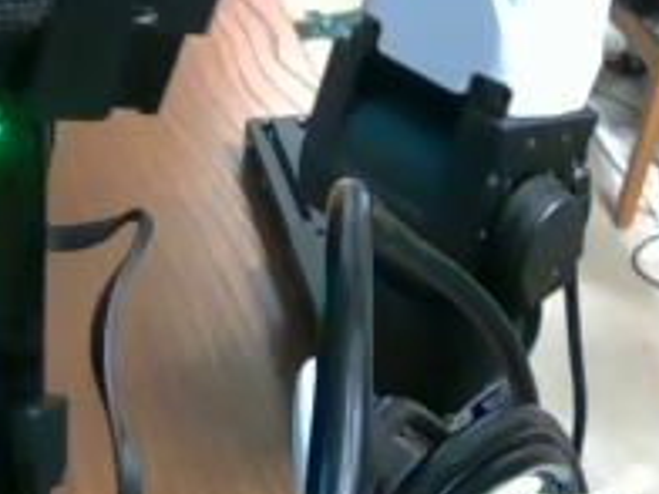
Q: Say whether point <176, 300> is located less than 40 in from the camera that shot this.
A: yes
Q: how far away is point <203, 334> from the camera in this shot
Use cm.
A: 48.4 cm
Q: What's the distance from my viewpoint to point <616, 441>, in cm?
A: 160.8 cm
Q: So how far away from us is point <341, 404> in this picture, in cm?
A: 9.9 cm
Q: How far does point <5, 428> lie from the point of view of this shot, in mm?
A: 194 mm
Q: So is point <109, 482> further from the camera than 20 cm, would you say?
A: yes
